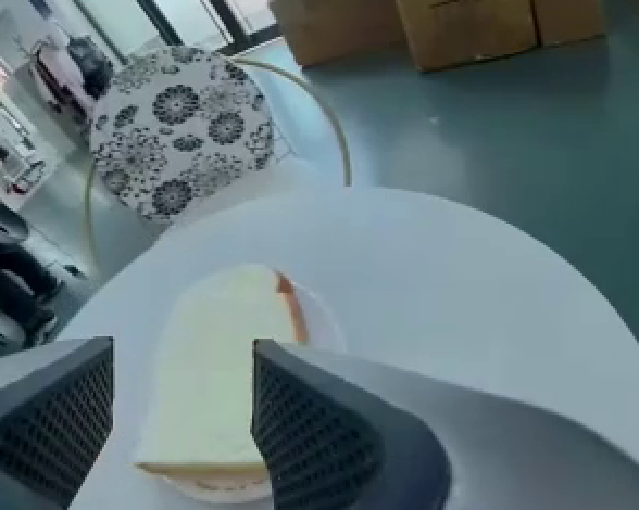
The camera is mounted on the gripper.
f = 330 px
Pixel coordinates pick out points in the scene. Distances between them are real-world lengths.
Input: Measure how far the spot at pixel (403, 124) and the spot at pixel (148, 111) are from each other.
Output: 1.13 m
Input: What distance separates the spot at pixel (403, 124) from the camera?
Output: 1.41 m
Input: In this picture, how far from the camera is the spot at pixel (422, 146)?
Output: 1.30 m
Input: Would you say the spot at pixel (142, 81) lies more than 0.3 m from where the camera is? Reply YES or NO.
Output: YES
